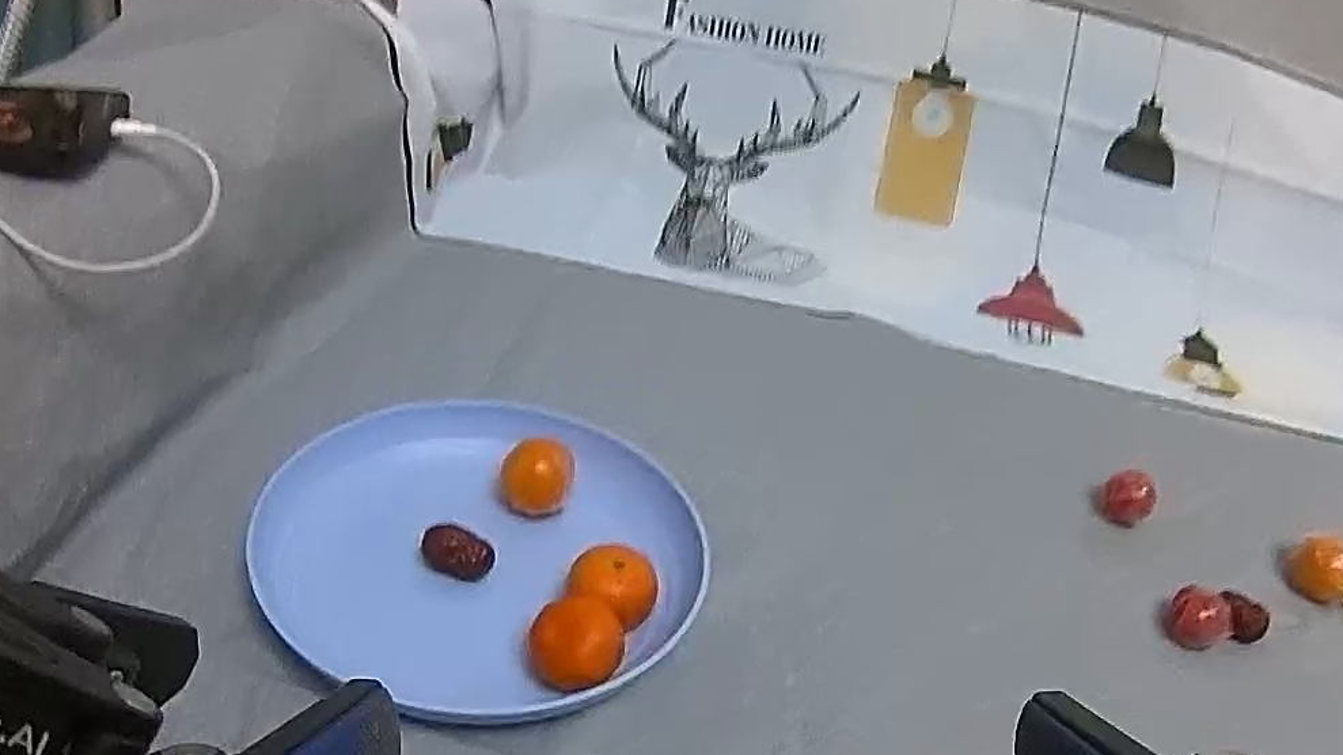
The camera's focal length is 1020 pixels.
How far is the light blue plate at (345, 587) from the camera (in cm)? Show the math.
True size ~ 19.9 cm
Edges: (247, 564), (708, 564)
Size in the image = 708 - 247 = 461 px
Depth = focal length * true size / size in the image = 1020 * 19.9 / 461 = 44.0 cm
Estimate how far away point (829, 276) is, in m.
0.725
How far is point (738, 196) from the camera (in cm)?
75.5
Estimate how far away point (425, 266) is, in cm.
67.3
